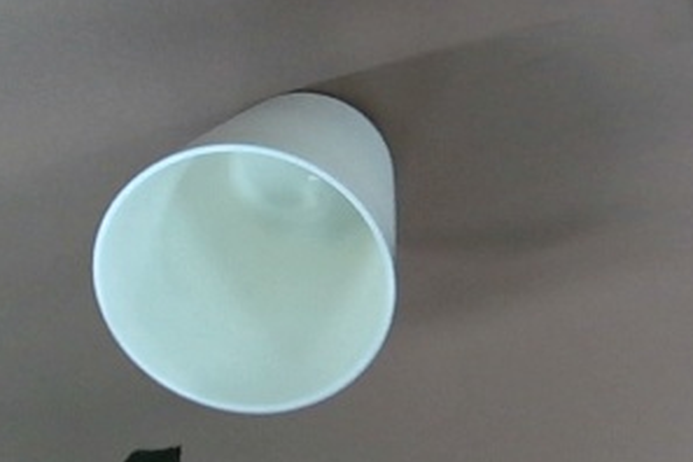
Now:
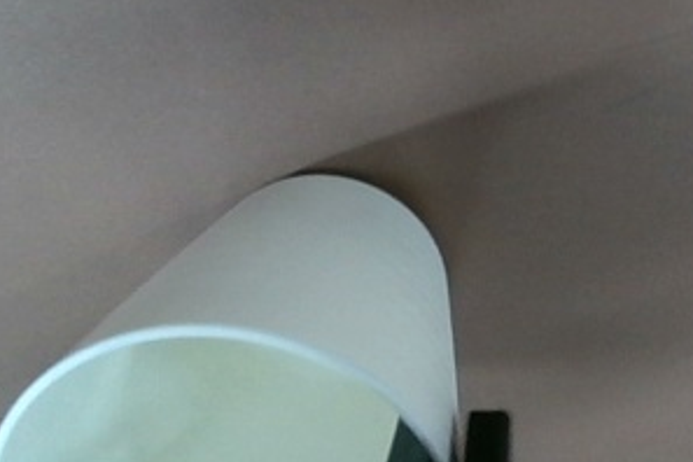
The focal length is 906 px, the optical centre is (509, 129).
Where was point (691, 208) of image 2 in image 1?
[566, 143]
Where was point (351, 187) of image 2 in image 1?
[330, 101]
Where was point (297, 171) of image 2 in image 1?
[292, 90]
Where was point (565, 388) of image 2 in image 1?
[466, 268]
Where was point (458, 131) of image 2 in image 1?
[412, 73]
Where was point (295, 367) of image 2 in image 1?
[276, 232]
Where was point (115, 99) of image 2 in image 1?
[165, 25]
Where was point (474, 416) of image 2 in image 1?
on the gripper
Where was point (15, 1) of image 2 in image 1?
out of view
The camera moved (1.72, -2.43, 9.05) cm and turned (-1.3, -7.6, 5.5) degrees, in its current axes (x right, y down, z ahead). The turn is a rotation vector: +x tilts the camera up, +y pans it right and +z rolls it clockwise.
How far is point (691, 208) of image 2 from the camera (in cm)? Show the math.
In image 1: (566, 143)
Lens distortion: small
Corrected for the turn = (566, 143) rotated by (1.3, 7.6, -5.5) degrees = (688, 111)
Shift in y = 111 − 208 = -97 px
Pixels from centre = 111 − 129 = -18 px
Depth = (focal length × move down − pixels from centre × move ahead) / shift = (906 × (-2.43) − (-18) × 9.05) / (-97) = (-2201.58 − (-162.9)) / (-97) = -2038.68 / (-97) = 21.0 cm
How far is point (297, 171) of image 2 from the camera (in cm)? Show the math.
In image 1: (292, 90)
Lens distortion: small
Corrected for the turn = (292, 90) rotated by (1.3, 7.6, -5.5) degrees = (412, 85)
Shift in x = 412 − 297 = 115 px
Pixels from centre = 412 − 509 = -97 px
Depth = (focal length × move right − pixels from centre × move ahead) / shift = (906 × 1.72 − (-97) × 9.05) / 115 = (1558.32 − (-877.85)) / 115 = 2436.17 / 115 = 21.2 cm
